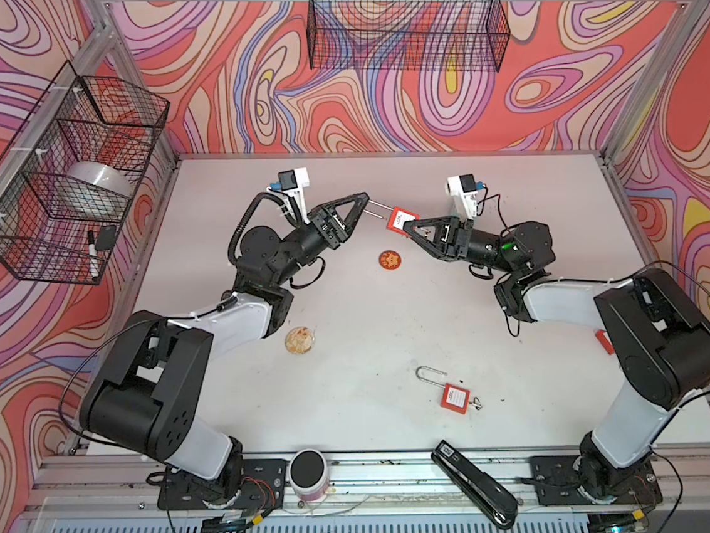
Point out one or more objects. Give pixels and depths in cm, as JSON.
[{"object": "round black white speaker", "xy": [308, 468], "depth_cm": 71.4}, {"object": "black stapler tool", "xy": [497, 505], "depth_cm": 67.6}, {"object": "side black wire basket", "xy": [49, 211], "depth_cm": 75.5}, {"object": "beige round badge", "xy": [299, 340], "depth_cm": 89.8}, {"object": "red star badge", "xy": [390, 260], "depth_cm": 102.3}, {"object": "back black wire basket", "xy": [435, 17], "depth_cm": 100.4}]
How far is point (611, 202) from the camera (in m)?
1.152
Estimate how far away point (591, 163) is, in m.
1.248
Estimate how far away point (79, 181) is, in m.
0.696
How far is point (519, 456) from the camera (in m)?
0.783
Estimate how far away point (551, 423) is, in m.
0.827
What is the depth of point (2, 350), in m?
0.694
